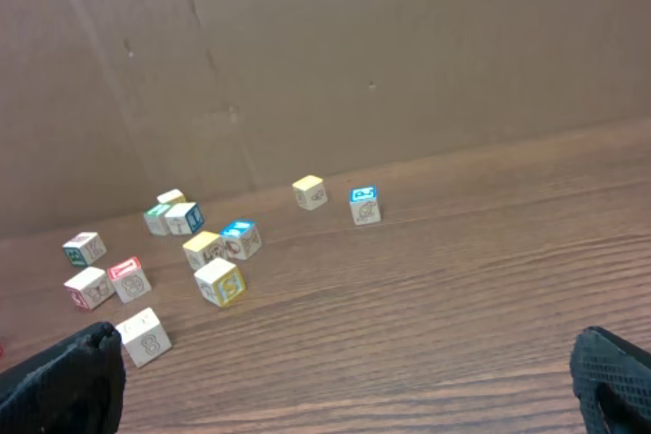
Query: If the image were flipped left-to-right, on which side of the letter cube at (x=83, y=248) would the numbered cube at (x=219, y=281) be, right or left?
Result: left
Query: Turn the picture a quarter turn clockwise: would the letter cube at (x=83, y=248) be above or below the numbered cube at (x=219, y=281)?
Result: above
